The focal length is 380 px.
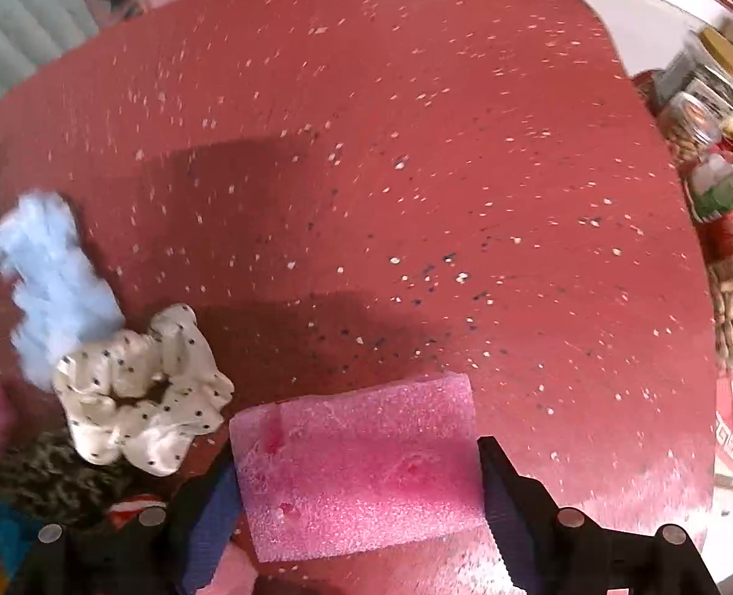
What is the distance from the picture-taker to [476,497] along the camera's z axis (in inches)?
3.69

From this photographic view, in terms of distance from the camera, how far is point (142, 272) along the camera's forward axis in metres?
0.18

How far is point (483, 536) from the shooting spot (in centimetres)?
14.1

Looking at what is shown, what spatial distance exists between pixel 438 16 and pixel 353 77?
8.8 cm

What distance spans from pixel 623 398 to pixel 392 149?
17.0 centimetres

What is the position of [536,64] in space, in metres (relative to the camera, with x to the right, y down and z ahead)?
(0.109, -0.155, 0.198)

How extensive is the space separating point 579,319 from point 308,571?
17.6cm

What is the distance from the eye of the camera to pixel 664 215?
0.568 ft

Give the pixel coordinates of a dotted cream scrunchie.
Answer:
(142, 389)

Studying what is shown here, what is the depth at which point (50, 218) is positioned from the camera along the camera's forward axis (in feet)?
0.63

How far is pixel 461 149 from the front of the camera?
0.607 ft

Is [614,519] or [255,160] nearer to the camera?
[614,519]

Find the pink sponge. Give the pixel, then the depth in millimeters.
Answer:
(358,463), 97 millimeters

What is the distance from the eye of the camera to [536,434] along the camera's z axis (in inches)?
5.95

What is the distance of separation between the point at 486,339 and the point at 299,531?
11.3cm

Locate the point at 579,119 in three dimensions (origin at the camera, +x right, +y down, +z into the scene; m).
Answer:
(0.128, -0.112, 0.188)

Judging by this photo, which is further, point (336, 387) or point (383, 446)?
point (336, 387)

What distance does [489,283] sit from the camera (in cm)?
16.9

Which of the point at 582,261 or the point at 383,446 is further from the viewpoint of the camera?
the point at 582,261
